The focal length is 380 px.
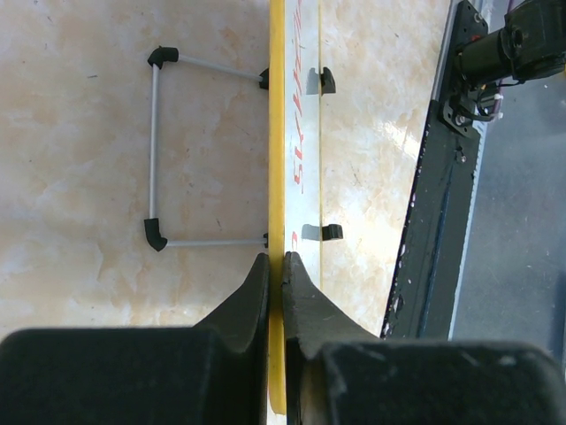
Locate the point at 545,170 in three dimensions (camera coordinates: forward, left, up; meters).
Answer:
(0.692, -0.475, 0.076)

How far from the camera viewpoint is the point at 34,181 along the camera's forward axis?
0.249m

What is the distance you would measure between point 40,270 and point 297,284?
218 mm

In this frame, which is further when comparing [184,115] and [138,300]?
[184,115]

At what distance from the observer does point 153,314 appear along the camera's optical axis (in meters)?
0.289

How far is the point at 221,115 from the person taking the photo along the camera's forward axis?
0.330 metres

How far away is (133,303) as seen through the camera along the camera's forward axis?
28.1cm

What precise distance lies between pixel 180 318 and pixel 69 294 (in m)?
0.083

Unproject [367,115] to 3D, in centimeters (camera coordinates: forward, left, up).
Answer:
(43.7, -9.6, 11.0)

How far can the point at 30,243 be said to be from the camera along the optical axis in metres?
0.246

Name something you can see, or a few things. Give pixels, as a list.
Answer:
- wire stand (154,146)

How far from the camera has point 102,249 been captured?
27.1 cm

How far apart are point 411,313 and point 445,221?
0.133 metres

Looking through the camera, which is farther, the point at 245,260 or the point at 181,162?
the point at 245,260

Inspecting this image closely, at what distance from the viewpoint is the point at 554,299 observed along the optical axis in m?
0.693

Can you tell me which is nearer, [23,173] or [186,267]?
[23,173]

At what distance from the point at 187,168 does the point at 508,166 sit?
0.538 m

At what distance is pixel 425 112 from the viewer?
50.2 centimetres
